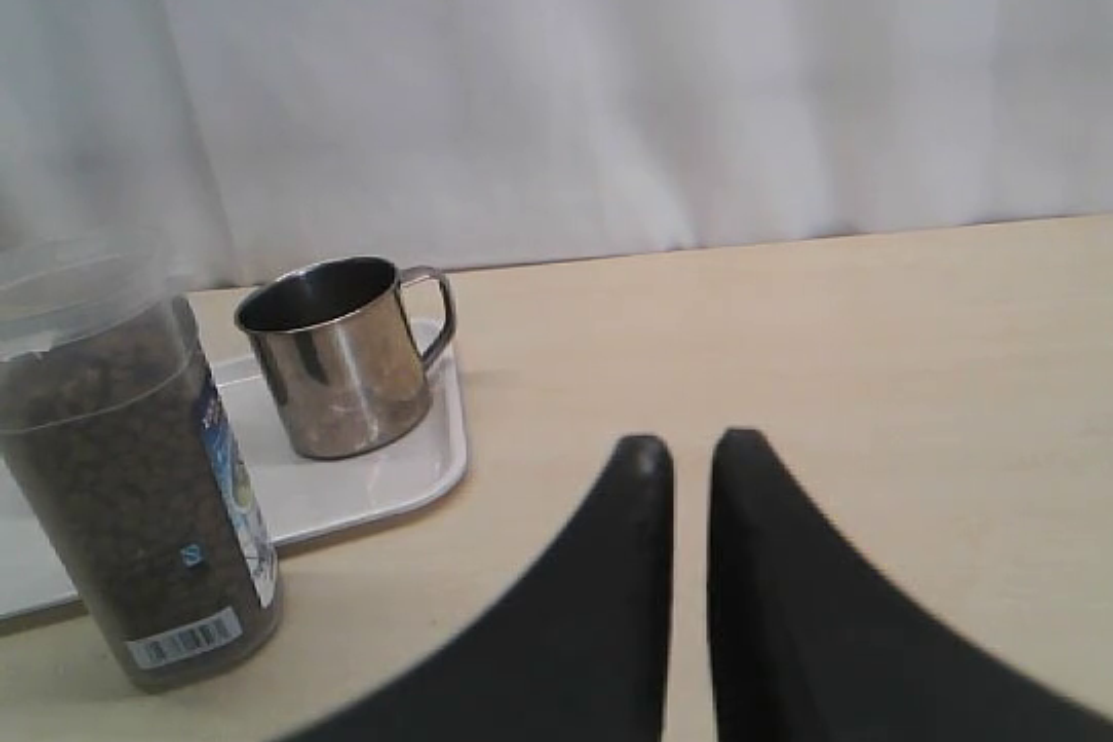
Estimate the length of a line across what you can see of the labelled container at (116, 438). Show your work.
True size: about 18.4 cm
Edge pixels: (49, 245), (198, 677)
Size in the image = sqrt((198 - 49)^2 + (677 - 245)^2) = 457 px
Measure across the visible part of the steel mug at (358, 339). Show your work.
True size: about 11.6 cm
Edge pixels: (323, 261), (403, 435)
Size in the image = sqrt((403 - 323)^2 + (435 - 261)^2) = 192 px
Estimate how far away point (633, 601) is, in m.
0.078
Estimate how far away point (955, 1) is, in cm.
68.6
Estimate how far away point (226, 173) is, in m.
0.776
